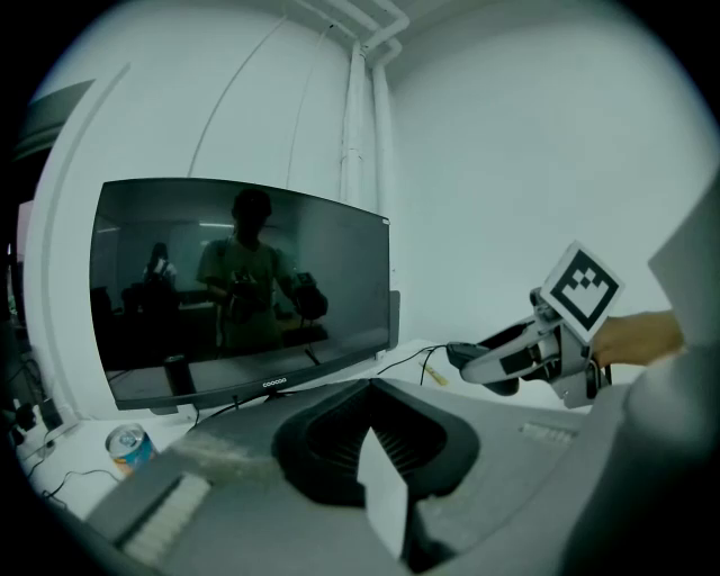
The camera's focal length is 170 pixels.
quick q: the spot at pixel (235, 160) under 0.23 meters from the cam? No
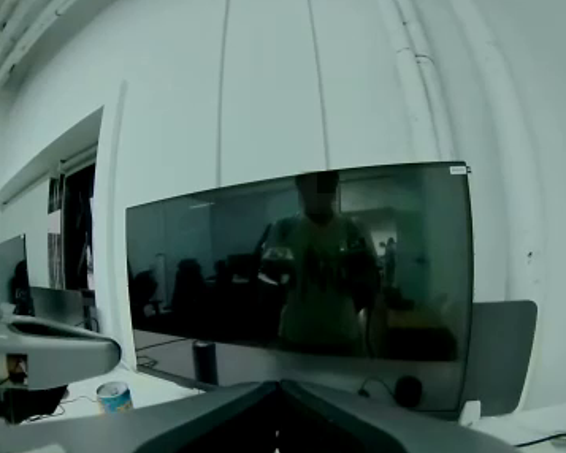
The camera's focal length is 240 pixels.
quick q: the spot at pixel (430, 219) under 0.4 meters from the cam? Yes
